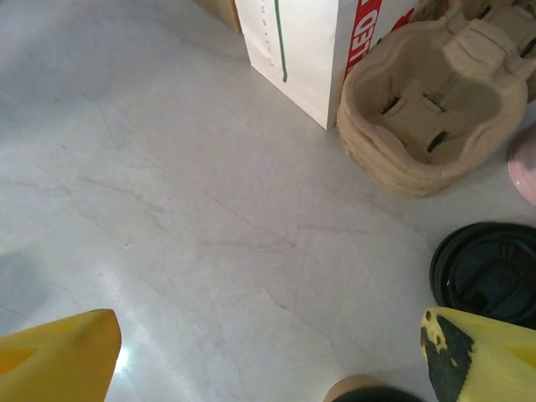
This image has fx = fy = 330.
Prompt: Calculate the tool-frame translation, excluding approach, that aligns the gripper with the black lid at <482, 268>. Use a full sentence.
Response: In the gripper's own frame, pointing the fingers straight at the black lid at <482, 268> calls for a shift of 6.4 inches to the right and 3.2 inches down.

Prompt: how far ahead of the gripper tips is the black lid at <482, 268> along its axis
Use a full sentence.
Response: The along-axis distance from the fingertips to the black lid at <482, 268> works out to 5.2 inches.

